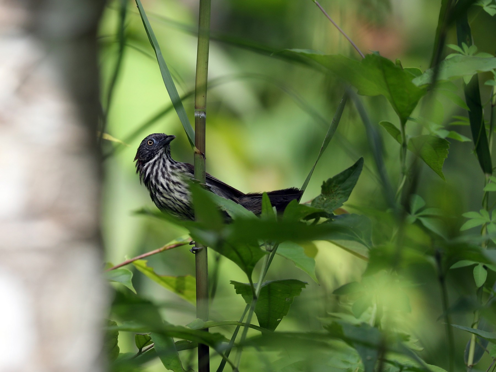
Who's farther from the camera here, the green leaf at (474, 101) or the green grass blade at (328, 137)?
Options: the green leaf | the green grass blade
the green leaf
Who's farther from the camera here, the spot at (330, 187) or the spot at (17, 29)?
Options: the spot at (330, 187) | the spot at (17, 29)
the spot at (17, 29)
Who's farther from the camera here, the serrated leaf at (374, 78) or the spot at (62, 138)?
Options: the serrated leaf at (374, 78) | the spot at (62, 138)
the spot at (62, 138)
